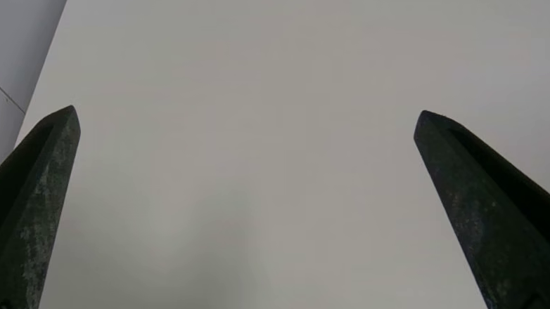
* **point x=34, y=298/point x=262, y=81 farther from lens:** Point x=262, y=81.
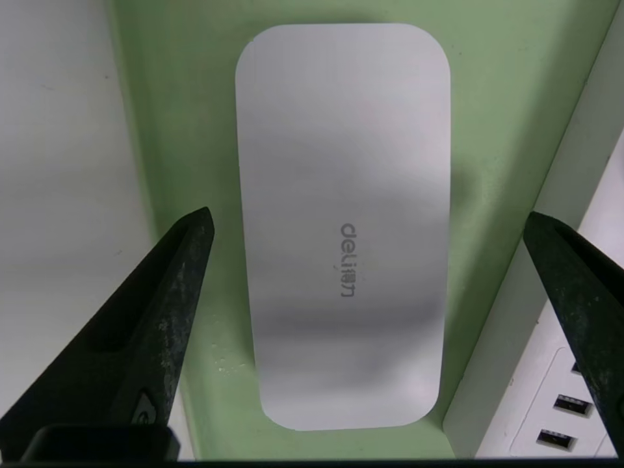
* **point x=619, y=180/point x=134, y=21 farther from lens:** Point x=134, y=21.
